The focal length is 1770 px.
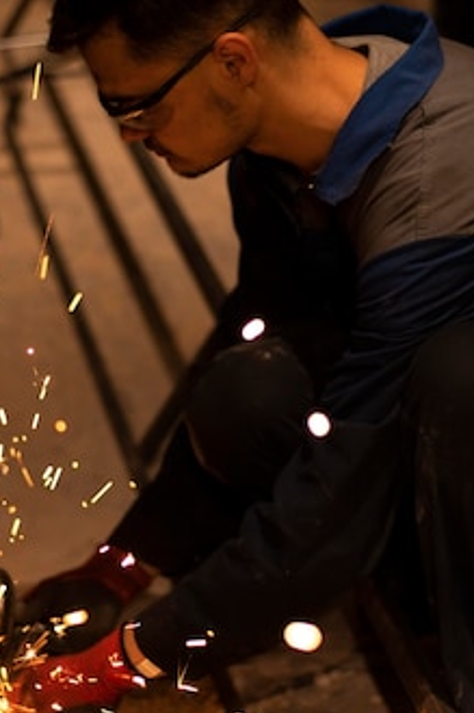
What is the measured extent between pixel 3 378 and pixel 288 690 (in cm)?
113

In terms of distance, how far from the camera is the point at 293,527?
7.34 ft

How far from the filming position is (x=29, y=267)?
399cm

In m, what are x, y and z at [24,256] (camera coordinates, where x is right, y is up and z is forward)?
(-0.48, 0.23, 4.04)

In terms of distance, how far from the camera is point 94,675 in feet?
7.72

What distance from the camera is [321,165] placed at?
7.51 feet

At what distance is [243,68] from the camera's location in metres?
2.21

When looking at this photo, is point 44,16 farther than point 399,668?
Yes

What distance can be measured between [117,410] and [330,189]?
1.24 m

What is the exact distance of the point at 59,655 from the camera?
2.53 m

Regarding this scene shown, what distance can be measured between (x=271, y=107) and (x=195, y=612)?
25.7 inches

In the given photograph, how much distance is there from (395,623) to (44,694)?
50 centimetres

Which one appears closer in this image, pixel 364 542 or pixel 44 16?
pixel 364 542

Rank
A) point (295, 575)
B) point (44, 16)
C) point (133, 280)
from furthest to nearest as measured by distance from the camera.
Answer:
point (44, 16) > point (133, 280) > point (295, 575)

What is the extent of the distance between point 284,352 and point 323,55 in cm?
51

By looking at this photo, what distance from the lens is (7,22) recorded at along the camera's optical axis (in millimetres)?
5384

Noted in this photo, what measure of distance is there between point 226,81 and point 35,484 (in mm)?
1158

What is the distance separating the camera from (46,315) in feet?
12.4

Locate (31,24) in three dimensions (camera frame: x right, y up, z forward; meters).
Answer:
(-0.63, 1.01, 5.43)

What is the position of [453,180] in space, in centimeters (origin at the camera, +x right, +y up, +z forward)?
(26, 21, 218)

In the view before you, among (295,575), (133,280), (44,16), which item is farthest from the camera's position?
(44,16)

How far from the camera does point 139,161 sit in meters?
4.21

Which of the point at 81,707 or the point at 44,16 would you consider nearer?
the point at 81,707
